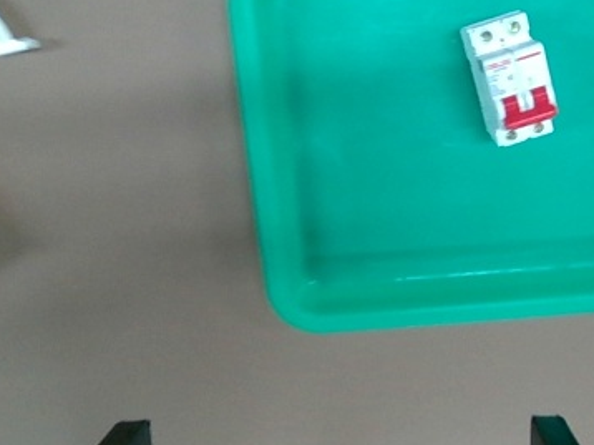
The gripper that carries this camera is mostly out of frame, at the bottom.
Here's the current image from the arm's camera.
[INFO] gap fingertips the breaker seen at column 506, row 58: 10.3 in
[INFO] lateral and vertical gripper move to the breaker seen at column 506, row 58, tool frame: right: 3.3 in, then up: 4.5 in
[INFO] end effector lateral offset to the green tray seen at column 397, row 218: right: 0.9 in
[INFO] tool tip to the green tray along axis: 12.1 in
